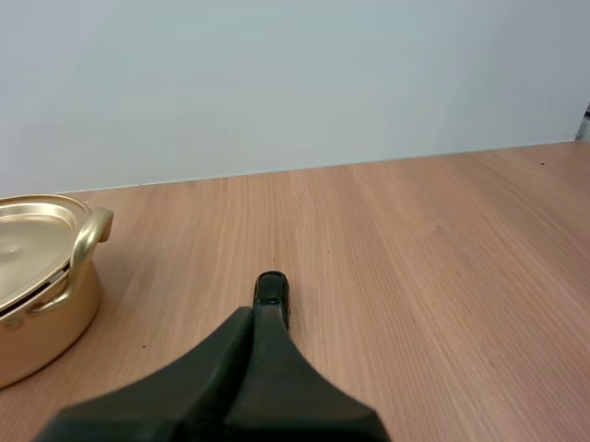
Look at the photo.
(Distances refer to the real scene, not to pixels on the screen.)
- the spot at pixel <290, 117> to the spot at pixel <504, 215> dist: 10.5 in.
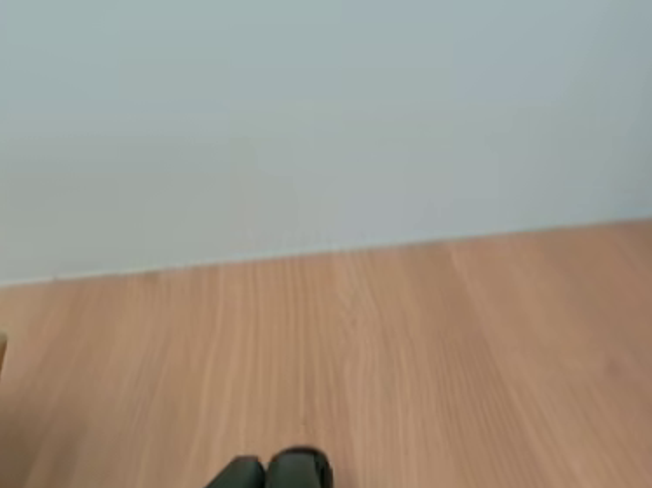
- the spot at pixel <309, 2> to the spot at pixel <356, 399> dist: 9.5 in.
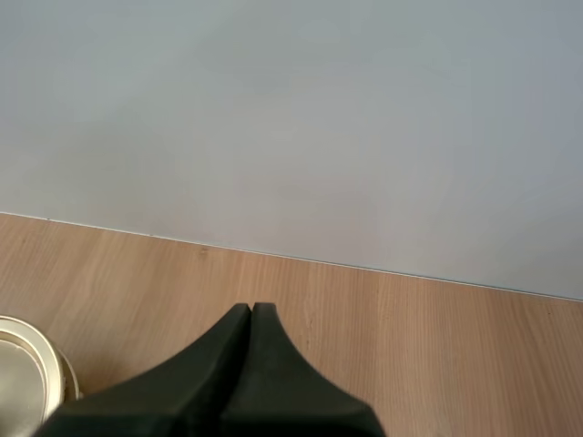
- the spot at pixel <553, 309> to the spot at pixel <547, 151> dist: 9.8 in.
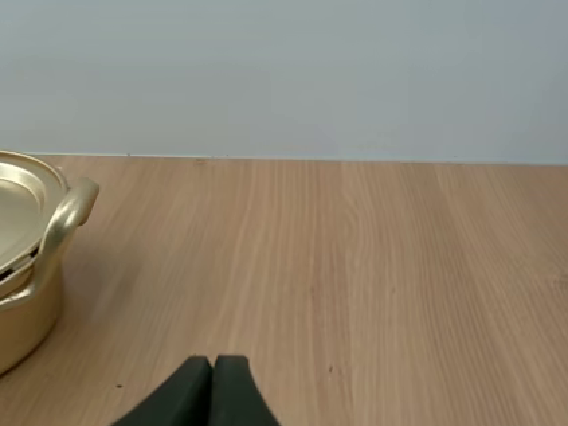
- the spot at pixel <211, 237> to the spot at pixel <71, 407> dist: 6.3 in.
